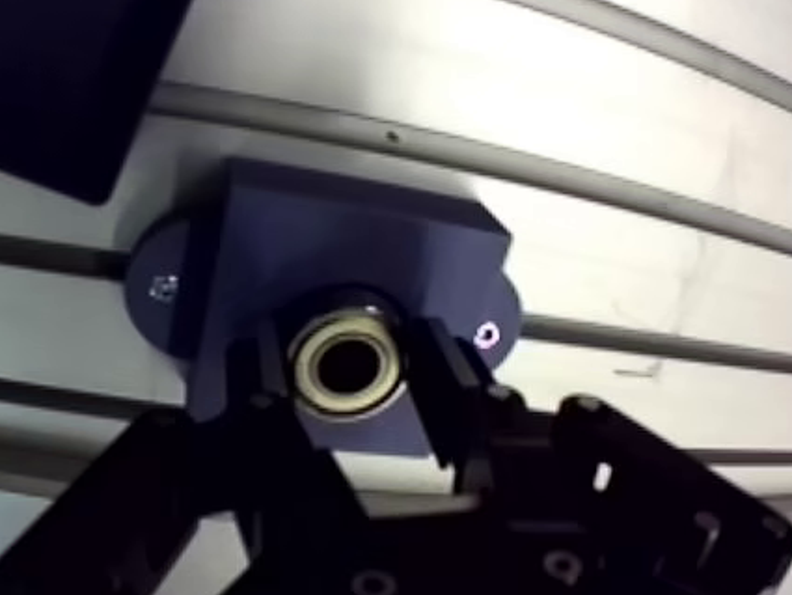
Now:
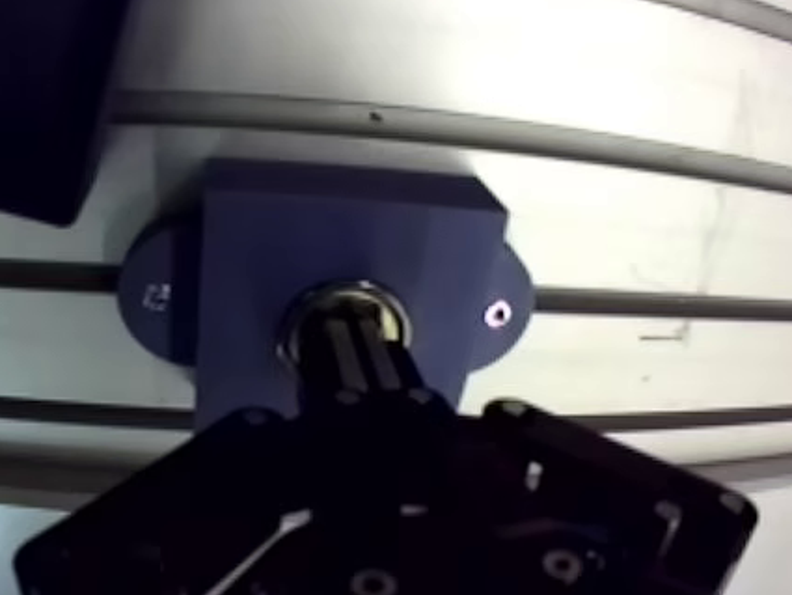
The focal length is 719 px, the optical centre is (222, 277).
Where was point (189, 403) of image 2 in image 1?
[179, 399]
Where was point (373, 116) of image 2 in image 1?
[390, 134]
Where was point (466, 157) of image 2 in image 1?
[473, 183]
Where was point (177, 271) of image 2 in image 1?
[189, 263]
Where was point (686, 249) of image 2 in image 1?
[665, 290]
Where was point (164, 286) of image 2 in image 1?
[171, 278]
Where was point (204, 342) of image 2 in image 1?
[207, 337]
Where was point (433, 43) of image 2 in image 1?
[455, 71]
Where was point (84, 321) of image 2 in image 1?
[84, 307]
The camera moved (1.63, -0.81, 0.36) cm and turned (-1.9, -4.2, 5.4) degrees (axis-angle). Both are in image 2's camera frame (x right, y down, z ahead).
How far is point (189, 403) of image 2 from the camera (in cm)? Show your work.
Match in image 1: (179, 399)
Lens distortion: small
Corrected for the turn = (179, 399) rotated by (1.9, 4.2, -5.4) degrees = (242, 376)
Disparity in x = 242 − 189 = 53 px
Pixels from centre = 242 − 222 = 20 px
Depth = (focal length × move right − pixels from centre × move ahead) ÷ disparity = (719 × 1.63 − 20 × 0.36) ÷ 53 = (1171.97 − 7.2) ÷ 53 = 1164.77 ÷ 53 = 22.0 cm
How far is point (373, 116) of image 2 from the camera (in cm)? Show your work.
Match in image 1: (390, 134)
Lens distortion: small
Corrected for the turn = (390, 134) rotated by (1.9, 4.2, -5.4) degrees = (432, 88)
Disparity in x = 432 − 373 = 59 px
Pixels from centre = 432 − 222 = 210 px
Depth = (focal length × move right − pixels from centre × move ahead) ÷ disparity = (719 × 1.63 − 210 × 0.36) ÷ 59 = (1171.97 − 75.6) ÷ 59 = 1096.37 ÷ 59 = 18.6 cm
